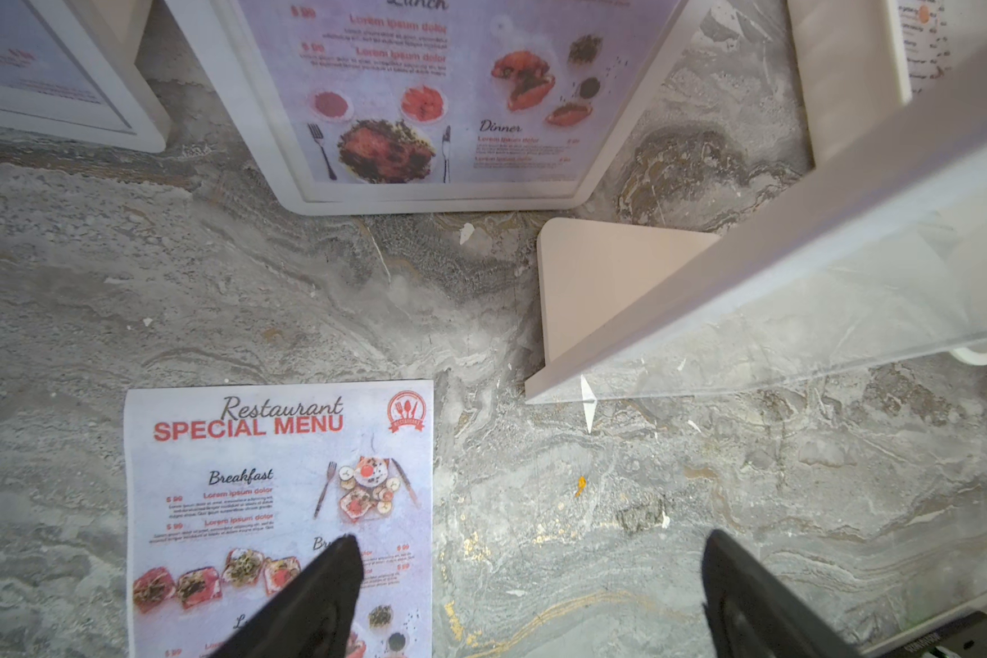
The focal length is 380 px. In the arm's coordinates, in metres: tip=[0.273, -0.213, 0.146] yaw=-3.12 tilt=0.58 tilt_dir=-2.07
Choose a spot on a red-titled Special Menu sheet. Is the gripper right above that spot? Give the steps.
Red-titled Special Menu sheet: pixel (264, 471)
Spot straight below the gripper: (461, 434)
Offset right in the picture ≈ -0.098 m
Offset up in the picture ≈ -0.010 m
Picture right, in the arm's axes = (cos(yaw), sin(yaw)) = (cos(-3.12), sin(-3.12)) = (-1.000, -0.022)
Picture up, in the arm's axes = (-sin(yaw), cos(yaw)) = (0.022, -1.000)
Move = offset right × picture right + offset up × picture up = -0.098 × (-1.000, -0.022) + (-0.010) × (0.022, -1.000) = (0.098, 0.012) m
New position = tip + move = (0.273, -0.213) + (0.098, 0.012) = (0.371, -0.201) m
Distance to move = √(0.098² + 0.012²) = 0.099 m
Lined up (within 0.02 m)? 0.099 ≥ 0.02, so no
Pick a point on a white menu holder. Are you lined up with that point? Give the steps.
White menu holder: pixel (743, 297)
Spot straight below the gripper: (461, 434)
Offset right in the picture ≈ 0.039 m
Offset up in the picture ≈ 0.057 m
Picture right, in the arm's axes = (cos(yaw), sin(yaw)) = (cos(-3.12), sin(-3.12)) = (-1.000, -0.022)
Picture up, in the arm's axes = (-sin(yaw), cos(yaw)) = (0.022, -1.000)
Move = offset right × picture right + offset up × picture up = 0.039 × (-1.000, -0.022) + 0.057 × (0.022, -1.000) = (-0.038, -0.058) m
New position = tip + move = (0.273, -0.213) + (-0.038, -0.058) = (0.235, -0.271) m
Distance to move = √((-0.038)² + (-0.058)²) = 0.069 m
Lined up (within 0.02 m)? 0.069 ≥ 0.02, so no
